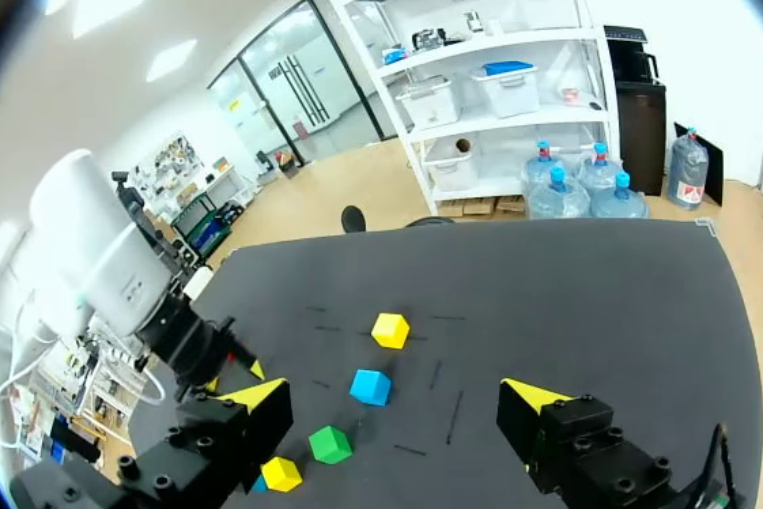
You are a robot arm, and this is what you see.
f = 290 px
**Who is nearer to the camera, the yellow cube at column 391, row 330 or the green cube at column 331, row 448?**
green cube

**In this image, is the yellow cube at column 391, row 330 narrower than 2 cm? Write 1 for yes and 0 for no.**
0

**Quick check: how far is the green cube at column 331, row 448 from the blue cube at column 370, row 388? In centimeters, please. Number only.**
8

